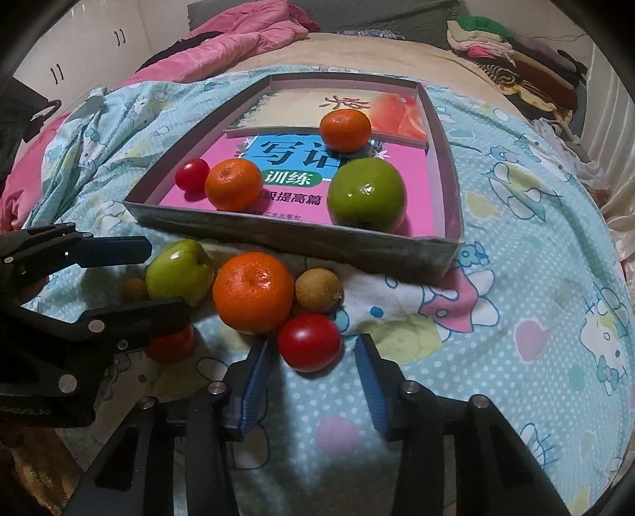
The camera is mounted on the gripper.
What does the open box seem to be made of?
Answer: Cardboard
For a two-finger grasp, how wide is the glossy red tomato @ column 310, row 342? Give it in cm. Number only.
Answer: 3.0
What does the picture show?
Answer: Black gripper fingers are near oranges, green fruits, small red tomatoes and a brown round item, some of them in an open box on a patterned bed cover.
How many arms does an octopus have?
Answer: Eight
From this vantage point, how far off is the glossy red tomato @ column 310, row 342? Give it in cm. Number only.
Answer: 10.7
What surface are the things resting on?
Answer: They are resting on a bed covered with a light blue, cartoon-patterned cloth.
